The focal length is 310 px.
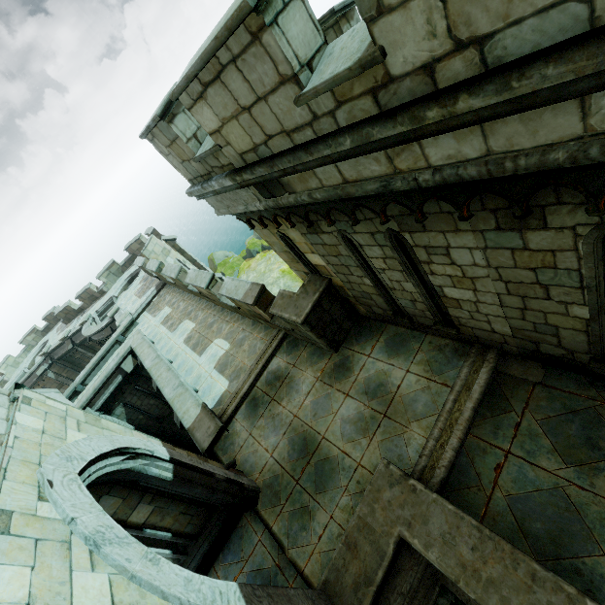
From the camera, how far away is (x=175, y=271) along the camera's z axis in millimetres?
14422

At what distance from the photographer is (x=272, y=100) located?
3.23 metres

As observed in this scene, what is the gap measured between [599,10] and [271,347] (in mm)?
8516

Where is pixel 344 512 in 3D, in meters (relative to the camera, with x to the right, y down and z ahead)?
(0.72, 3.65, 5.46)

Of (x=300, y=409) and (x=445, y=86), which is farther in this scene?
(x=300, y=409)

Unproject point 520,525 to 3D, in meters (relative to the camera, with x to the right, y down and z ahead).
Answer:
(2.87, 2.94, 4.15)

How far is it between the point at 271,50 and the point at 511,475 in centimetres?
600

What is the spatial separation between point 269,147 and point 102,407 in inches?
676

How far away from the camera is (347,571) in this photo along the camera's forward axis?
441 cm

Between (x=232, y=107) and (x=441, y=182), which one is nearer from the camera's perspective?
(x=441, y=182)

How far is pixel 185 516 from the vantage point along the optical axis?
593 cm

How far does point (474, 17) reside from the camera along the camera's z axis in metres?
1.82

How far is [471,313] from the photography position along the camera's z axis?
4.98 meters

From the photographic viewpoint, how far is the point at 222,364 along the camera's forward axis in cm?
1092

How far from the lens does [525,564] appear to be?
11.4 feet

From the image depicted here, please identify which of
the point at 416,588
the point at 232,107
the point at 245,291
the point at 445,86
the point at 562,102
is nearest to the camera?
the point at 562,102

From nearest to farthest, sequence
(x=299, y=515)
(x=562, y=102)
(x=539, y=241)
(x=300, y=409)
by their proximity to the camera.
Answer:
(x=562, y=102) < (x=539, y=241) < (x=299, y=515) < (x=300, y=409)

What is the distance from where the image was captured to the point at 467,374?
5.53 m

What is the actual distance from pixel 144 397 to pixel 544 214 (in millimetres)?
19021

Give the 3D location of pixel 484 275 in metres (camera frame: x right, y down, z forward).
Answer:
(2.36, -0.35, 4.04)

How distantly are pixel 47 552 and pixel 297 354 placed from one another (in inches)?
250

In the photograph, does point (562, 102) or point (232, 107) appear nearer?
point (562, 102)

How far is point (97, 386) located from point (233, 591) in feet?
50.5
